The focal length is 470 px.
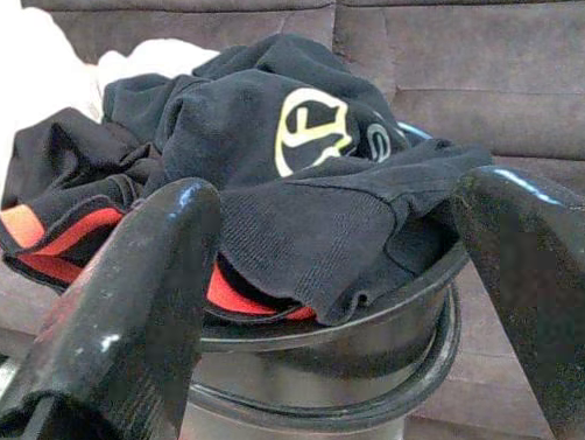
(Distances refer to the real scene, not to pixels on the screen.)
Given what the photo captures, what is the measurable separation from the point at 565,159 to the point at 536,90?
0.147 meters

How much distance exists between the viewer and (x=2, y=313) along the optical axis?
86.6cm

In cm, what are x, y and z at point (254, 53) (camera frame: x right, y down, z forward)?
(-3.1, -13.5, 37.8)

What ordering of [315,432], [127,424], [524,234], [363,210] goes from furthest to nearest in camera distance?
[315,432] → [363,210] → [524,234] → [127,424]

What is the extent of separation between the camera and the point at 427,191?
0.835ft

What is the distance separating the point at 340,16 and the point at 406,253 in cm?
88.8

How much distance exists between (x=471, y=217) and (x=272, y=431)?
21.3 cm

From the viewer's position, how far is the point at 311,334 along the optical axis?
0.736ft

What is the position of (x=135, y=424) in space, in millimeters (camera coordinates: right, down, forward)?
(-20, 26, 60)

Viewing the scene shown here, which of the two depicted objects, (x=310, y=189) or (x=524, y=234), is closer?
(x=524, y=234)

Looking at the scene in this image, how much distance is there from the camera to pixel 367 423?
0.291 meters

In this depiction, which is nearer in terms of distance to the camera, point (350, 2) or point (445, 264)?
point (445, 264)

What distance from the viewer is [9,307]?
0.851 m

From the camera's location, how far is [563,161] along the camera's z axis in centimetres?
92.8

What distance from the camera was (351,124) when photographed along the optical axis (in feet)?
1.014

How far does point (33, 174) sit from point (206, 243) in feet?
0.808

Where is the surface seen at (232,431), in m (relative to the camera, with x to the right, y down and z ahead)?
(-0.032, 0.113, 0.254)

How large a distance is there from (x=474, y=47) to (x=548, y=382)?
987 mm

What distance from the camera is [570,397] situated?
7.2cm

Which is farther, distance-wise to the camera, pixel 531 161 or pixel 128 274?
pixel 531 161

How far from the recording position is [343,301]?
22.9 centimetres

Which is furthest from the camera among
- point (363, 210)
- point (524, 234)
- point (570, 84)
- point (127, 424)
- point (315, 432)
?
point (570, 84)

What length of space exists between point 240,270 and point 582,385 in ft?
0.532
